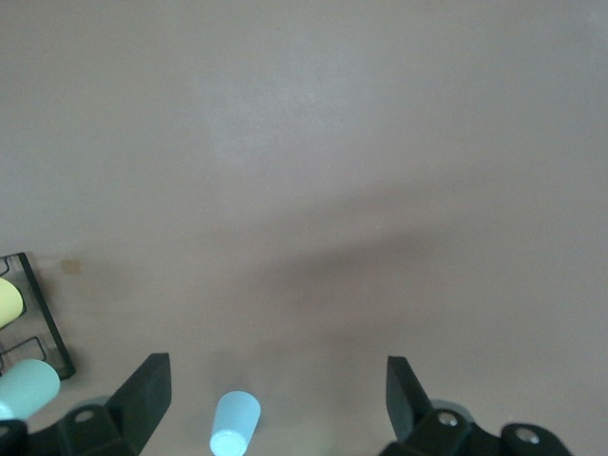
The z-distance from the camera to pixel (46, 371) is 53.9 cm.
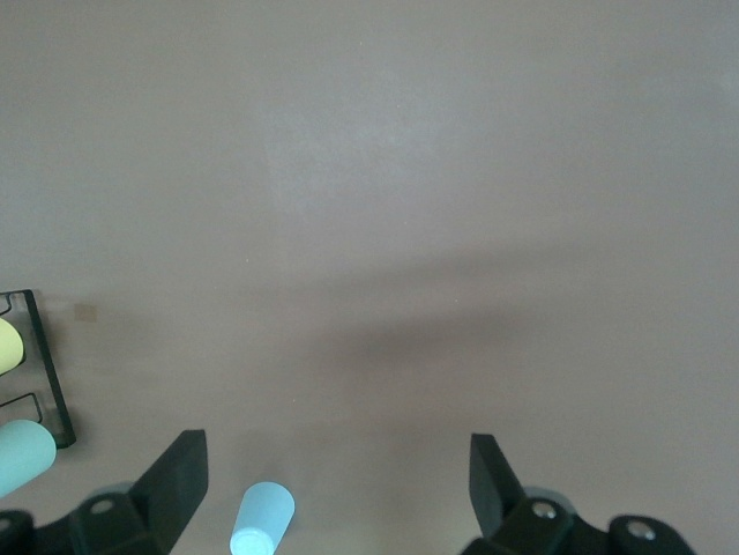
The z-distance from the camera to pixel (286, 470) is 62.8 cm.
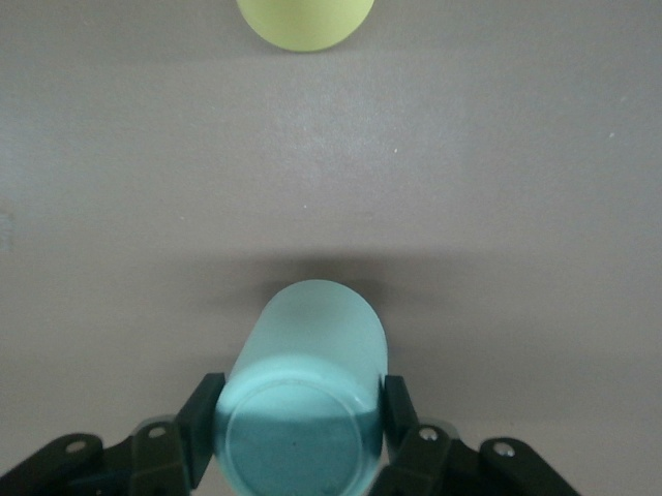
The z-distance from the camera to pixel (340, 405) is 12.5 cm.
